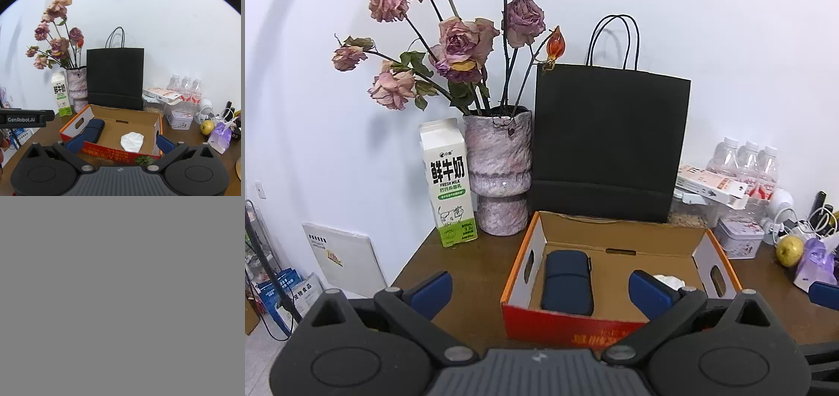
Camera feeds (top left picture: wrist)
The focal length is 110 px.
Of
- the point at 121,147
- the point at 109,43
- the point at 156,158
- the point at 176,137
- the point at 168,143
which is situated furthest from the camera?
the point at 109,43

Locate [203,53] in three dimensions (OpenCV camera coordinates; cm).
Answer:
(40.5, -27.0, 38.4)

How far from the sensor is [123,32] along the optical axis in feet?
1.430

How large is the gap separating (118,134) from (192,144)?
1.013ft

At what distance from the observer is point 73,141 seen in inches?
3.85

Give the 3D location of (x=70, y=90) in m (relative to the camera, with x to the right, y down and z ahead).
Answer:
(-0.246, -0.090, 0.502)

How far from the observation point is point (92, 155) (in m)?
0.332

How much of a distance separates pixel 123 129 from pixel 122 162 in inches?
6.93

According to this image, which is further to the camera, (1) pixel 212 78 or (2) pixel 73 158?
(1) pixel 212 78

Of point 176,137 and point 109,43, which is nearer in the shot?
point 176,137

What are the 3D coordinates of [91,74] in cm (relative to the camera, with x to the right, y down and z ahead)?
(-12.9, -15.1, 46.3)

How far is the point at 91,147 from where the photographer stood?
30.6 centimetres

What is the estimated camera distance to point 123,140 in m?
0.382

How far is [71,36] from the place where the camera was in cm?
32.3

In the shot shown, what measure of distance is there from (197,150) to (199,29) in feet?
1.929

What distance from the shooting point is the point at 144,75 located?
520 millimetres

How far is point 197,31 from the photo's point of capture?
1.129ft

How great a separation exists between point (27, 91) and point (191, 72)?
1.268 m

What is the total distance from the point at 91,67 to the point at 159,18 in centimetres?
39.7

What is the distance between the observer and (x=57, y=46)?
1.076 ft

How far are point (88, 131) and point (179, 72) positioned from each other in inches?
19.06

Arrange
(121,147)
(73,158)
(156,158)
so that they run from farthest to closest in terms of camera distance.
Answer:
1. (121,147)
2. (156,158)
3. (73,158)

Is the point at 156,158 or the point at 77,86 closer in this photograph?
the point at 156,158
